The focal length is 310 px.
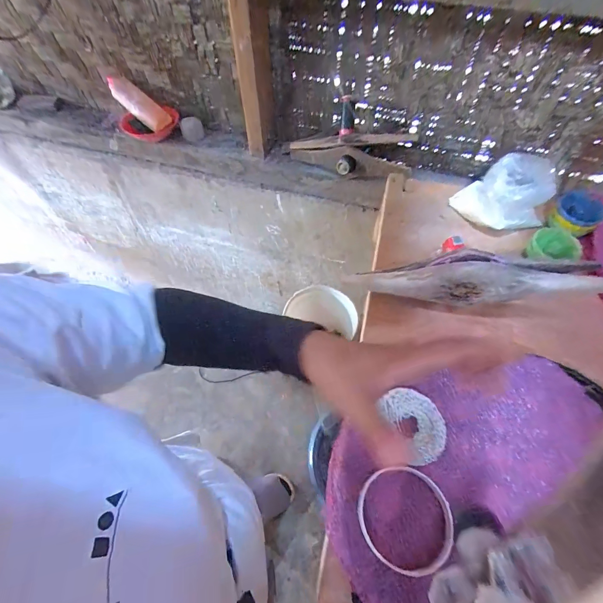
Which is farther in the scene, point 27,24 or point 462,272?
point 27,24

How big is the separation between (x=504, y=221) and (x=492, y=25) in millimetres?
379

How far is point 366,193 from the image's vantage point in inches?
30.25

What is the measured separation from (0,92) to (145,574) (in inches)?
58.32

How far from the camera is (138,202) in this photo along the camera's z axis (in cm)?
106.2

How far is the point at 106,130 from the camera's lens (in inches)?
35.82

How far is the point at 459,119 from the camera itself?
686 millimetres

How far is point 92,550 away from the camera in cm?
18.7

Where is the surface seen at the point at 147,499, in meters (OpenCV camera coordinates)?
(-0.111, 0.144, 0.222)

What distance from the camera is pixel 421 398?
1.182 ft

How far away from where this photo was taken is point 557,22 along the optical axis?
0.534m

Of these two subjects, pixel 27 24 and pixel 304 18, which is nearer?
pixel 304 18

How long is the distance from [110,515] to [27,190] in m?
1.478

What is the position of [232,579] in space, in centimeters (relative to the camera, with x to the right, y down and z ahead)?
(-7.1, 28.5, 31.4)

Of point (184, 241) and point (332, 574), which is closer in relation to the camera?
point (332, 574)

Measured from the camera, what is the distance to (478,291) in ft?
1.294

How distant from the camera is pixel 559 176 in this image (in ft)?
2.349

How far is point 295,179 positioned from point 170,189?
1.414ft

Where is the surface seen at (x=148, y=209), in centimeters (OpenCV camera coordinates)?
(-52.1, -31.3, 105.9)

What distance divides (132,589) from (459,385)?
1.172 ft

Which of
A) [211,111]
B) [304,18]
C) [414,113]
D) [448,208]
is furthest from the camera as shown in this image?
[211,111]

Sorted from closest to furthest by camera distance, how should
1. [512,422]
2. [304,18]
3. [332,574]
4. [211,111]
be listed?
1. [332,574]
2. [512,422]
3. [304,18]
4. [211,111]

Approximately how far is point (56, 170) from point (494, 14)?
1.271 meters
